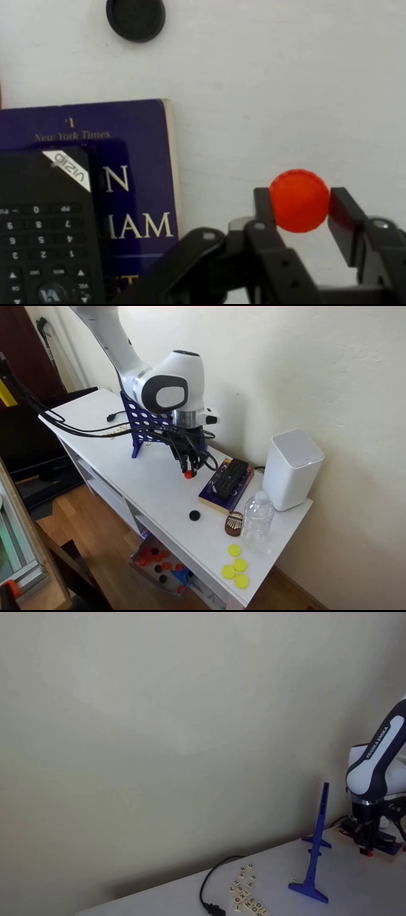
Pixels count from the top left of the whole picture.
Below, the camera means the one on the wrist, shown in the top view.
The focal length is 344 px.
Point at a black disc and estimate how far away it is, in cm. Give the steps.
Pixel: (135, 18)
Edges: (107, 20), (165, 20)
Apparent span = 165 - 107 = 58 px
Physical span ≈ 3.1 cm
Distance from the camera = focal length · physical span / apparent span = 344 · 3.1 / 58 = 18.4 cm
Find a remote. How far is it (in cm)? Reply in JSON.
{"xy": [39, 236], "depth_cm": 16.2}
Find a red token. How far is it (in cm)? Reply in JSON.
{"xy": [297, 195], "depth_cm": 15.7}
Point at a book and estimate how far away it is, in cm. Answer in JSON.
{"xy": [143, 199], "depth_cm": 18.3}
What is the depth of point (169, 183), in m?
0.181
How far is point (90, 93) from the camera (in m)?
0.205
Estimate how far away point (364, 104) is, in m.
0.198
